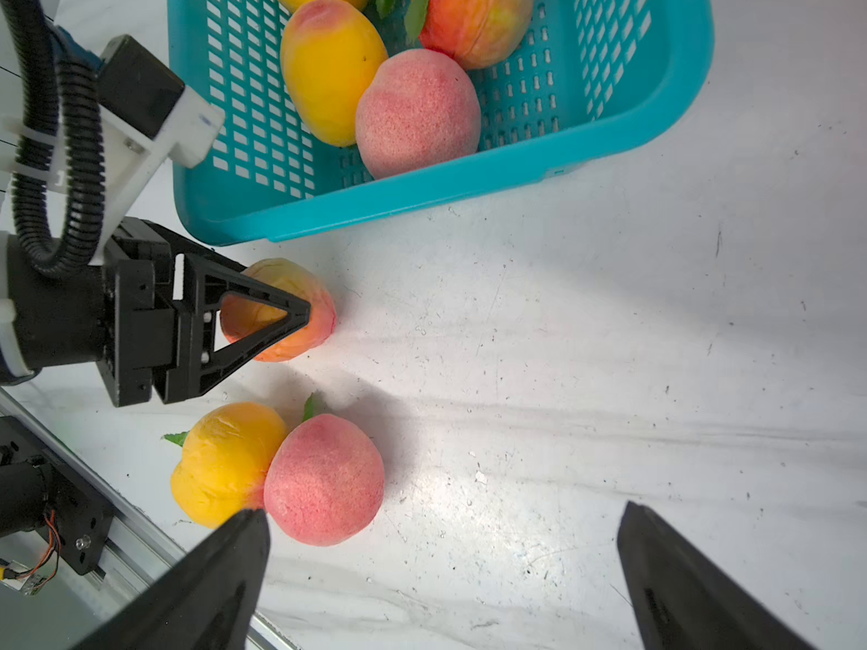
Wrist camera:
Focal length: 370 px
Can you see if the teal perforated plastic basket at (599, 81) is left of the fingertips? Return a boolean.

false

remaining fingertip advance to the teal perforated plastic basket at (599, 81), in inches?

approximately 7.3 in

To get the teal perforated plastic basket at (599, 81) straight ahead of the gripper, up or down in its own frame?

up

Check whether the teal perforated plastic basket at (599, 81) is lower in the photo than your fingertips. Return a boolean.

false

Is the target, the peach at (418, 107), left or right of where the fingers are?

left

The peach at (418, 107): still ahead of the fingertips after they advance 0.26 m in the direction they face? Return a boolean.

false

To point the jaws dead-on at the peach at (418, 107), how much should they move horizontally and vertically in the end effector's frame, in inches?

left by 0.6 in, up by 3.7 in

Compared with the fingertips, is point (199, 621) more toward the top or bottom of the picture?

bottom

